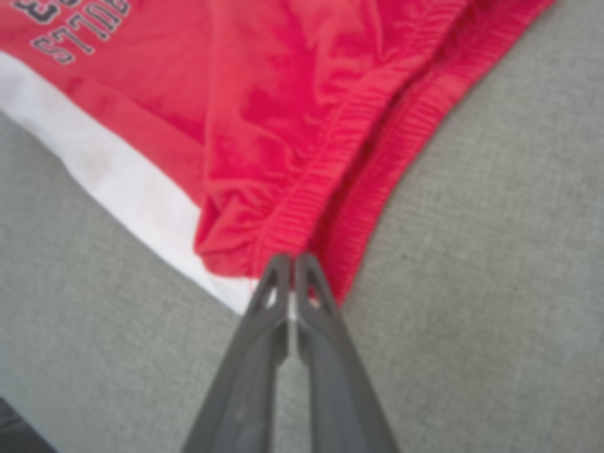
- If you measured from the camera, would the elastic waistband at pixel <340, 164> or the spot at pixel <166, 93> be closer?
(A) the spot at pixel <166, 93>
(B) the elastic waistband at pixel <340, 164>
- (B)
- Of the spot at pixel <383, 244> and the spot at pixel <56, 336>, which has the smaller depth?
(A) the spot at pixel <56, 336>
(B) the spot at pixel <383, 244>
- (B)
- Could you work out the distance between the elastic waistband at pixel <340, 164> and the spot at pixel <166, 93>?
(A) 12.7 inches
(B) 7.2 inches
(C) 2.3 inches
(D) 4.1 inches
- (D)
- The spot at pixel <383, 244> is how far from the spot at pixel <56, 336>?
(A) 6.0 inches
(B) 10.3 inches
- (A)
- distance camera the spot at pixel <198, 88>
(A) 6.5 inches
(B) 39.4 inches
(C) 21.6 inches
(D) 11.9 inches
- (A)
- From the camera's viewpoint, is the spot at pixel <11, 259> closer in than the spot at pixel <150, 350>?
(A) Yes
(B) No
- (B)
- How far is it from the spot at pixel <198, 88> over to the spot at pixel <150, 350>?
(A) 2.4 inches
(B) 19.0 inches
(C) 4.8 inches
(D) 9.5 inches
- (C)
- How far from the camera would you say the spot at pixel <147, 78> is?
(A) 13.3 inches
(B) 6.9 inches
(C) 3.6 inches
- (B)
